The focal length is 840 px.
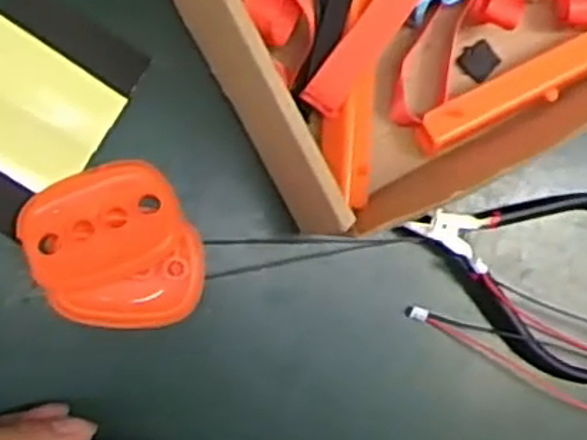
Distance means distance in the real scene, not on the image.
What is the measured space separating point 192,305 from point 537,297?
15.7cm

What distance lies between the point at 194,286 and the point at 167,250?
1.9 cm

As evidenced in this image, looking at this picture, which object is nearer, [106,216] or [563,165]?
[106,216]

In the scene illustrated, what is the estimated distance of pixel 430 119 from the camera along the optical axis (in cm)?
35.2

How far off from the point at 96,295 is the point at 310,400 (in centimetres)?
10.1

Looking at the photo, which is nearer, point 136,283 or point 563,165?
point 136,283

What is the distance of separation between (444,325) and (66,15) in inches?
8.27

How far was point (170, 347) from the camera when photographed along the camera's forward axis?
0.348m

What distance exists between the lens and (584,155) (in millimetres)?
397

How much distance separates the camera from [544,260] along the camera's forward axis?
38.0 cm

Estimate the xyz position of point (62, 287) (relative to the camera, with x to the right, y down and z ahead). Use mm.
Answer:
(-93, 27, 334)

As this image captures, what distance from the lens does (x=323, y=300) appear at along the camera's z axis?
1.178 ft

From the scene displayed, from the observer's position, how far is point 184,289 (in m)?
0.341

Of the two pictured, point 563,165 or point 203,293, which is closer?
point 203,293

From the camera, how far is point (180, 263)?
33.7 centimetres

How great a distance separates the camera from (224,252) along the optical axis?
353 millimetres

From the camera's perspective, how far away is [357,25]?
0.342m

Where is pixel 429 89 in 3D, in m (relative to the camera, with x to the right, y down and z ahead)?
(0.060, -0.057, 0.369)

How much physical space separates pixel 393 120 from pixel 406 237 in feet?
0.170

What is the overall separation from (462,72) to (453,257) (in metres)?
0.083

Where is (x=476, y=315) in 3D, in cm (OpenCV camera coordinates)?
(8.1, 4.2, 37.3)
